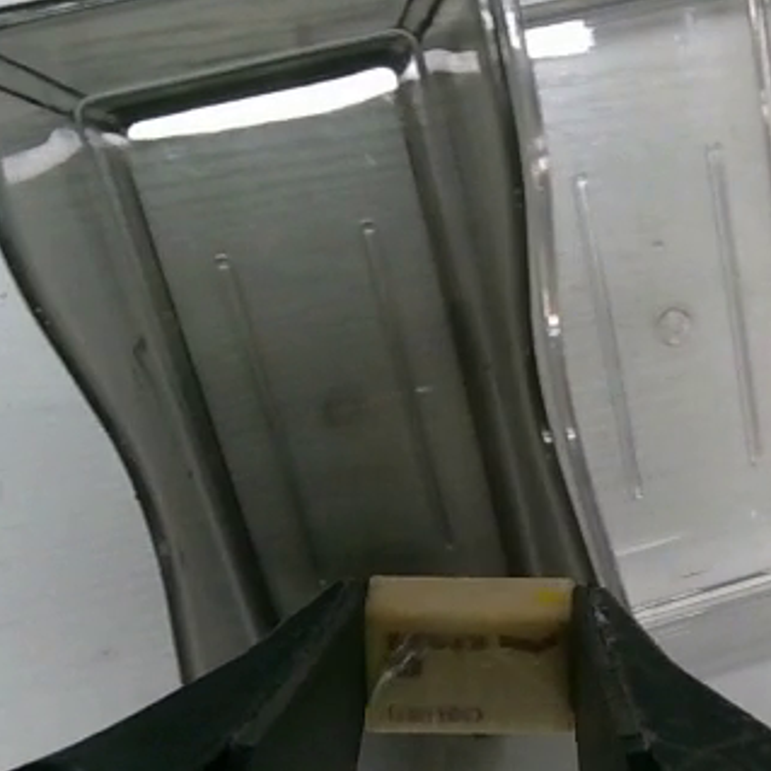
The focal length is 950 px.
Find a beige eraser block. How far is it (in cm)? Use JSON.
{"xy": [467, 653], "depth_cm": 14.3}
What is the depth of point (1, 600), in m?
0.218
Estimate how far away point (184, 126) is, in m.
0.196
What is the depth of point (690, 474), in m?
0.241
